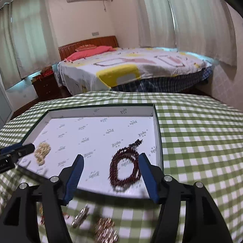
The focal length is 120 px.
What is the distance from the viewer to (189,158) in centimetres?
18.0

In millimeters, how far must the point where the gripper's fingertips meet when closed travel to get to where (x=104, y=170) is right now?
72

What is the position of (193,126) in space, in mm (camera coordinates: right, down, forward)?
(178, 10, 244)

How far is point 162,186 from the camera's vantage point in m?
0.071

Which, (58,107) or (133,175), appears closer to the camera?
(133,175)

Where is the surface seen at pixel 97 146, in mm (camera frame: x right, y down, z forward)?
(-49, 51, 229)

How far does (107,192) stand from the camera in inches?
5.96

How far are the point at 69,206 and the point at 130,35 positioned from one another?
2.696m

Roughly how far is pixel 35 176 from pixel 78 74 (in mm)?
675

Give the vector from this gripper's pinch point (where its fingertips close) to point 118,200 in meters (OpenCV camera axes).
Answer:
(0.010, 0.072, 0.015)

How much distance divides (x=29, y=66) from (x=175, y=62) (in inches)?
95.31

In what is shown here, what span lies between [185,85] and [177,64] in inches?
7.67

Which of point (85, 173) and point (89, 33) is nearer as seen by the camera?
point (85, 173)

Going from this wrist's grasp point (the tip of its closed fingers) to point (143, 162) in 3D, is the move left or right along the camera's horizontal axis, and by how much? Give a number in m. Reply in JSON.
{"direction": "right", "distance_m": 0.033}

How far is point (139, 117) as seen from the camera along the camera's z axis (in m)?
0.288

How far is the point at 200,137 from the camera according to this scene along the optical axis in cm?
21.4

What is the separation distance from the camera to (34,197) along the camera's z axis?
50mm

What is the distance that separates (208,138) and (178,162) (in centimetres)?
10.7

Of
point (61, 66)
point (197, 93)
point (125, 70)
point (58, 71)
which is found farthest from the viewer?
point (58, 71)

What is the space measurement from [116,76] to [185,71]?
2.106 feet

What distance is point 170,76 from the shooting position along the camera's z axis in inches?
26.95

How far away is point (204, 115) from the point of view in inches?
10.73

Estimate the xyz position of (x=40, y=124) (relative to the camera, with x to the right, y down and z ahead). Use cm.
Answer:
(-25.0, 0.6, 29.3)

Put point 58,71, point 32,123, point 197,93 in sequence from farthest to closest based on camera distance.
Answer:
point 58,71 → point 197,93 → point 32,123

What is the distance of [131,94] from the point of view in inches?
17.58

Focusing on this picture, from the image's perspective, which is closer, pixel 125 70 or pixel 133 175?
pixel 133 175

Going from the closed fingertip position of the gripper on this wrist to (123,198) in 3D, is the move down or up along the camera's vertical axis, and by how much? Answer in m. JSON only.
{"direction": "down", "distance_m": 0.067}
